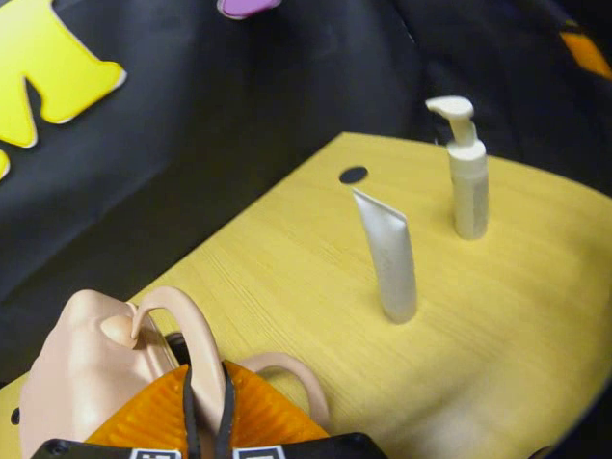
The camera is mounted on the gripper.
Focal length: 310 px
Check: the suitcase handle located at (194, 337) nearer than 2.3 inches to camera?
no
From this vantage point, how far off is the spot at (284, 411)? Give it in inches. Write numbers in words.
four inches
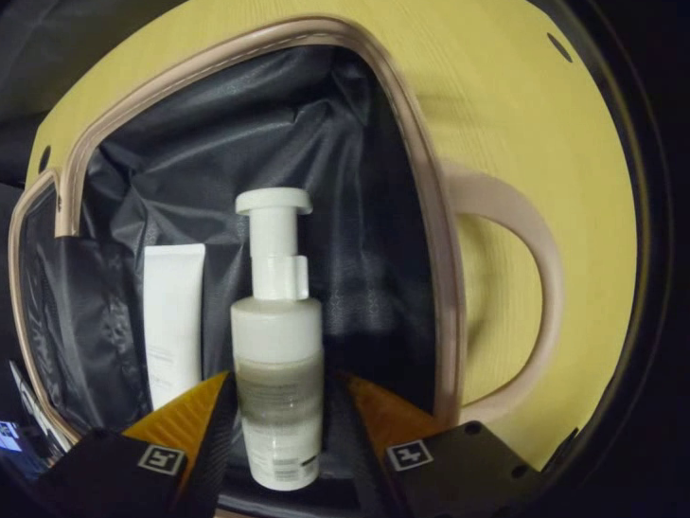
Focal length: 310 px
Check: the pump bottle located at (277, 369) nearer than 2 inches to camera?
no
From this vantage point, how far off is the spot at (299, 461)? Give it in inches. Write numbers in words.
four inches
